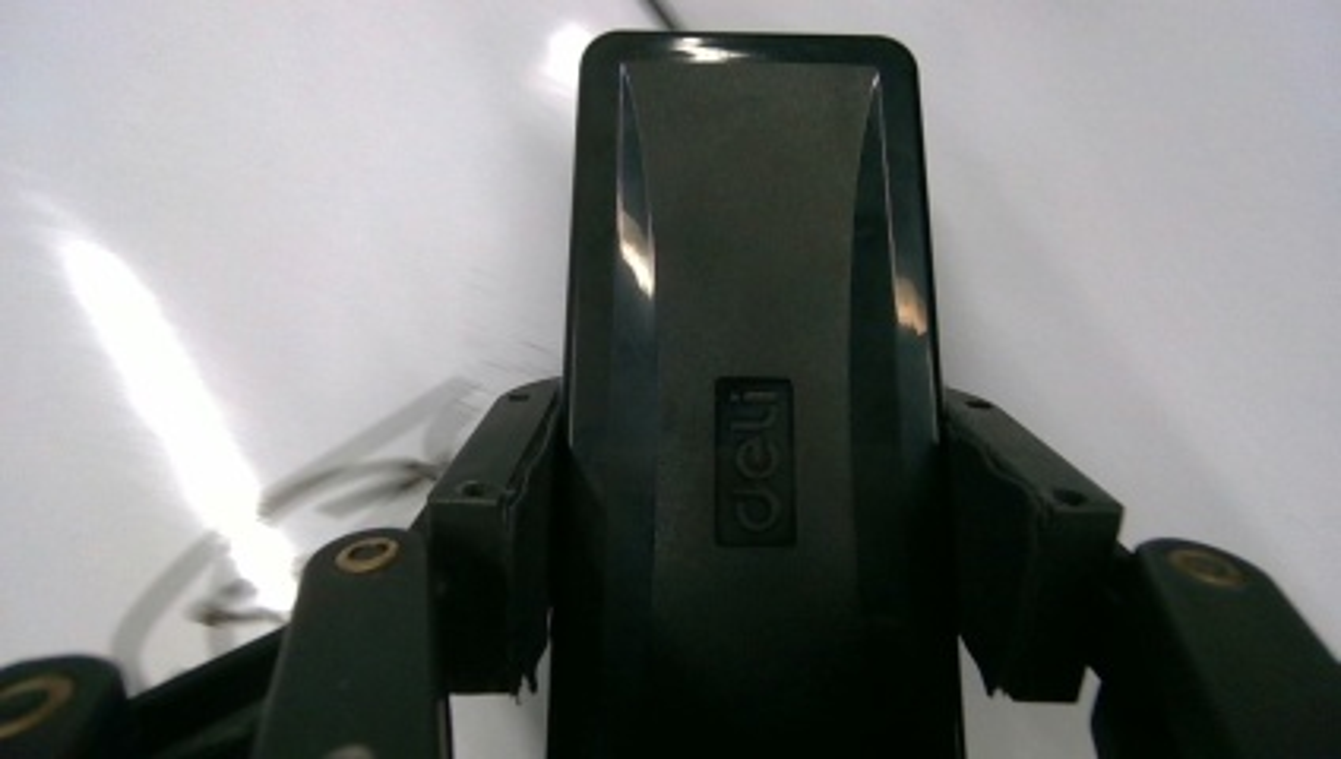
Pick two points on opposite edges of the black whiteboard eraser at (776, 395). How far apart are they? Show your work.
Real span ≈ 4.3 cm
Opposite edges: (564, 395), (937, 395)
Span in pixels = 937 − 564 = 373 px
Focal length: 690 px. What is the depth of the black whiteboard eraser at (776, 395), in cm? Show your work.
Distance = focal length × real span ÷ span in pixels = 690 × 4.3 ÷ 373 = 8.0 cm
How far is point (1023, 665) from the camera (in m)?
0.066
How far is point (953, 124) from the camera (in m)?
0.139
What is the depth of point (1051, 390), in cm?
12.8
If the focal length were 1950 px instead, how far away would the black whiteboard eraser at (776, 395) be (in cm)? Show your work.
Distance = focal length × real span ÷ span in pixels = 1950 × 4.3 ÷ 373 = 22.5 cm
